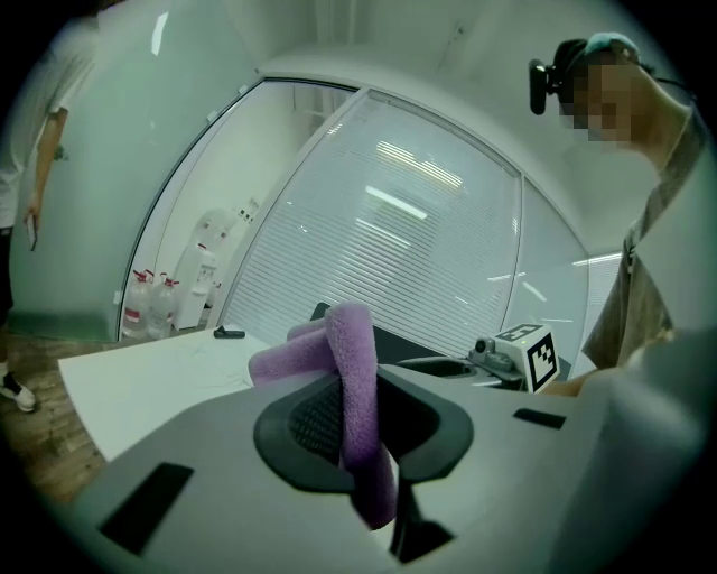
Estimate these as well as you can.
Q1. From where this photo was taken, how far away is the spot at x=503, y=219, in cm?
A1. 79.4

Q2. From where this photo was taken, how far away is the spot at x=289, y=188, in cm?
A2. 68.8

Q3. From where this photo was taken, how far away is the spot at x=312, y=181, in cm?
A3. 70.2

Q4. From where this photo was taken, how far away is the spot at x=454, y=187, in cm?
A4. 77.4

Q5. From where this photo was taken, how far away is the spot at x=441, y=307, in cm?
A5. 70.8

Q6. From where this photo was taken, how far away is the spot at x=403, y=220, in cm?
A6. 73.0

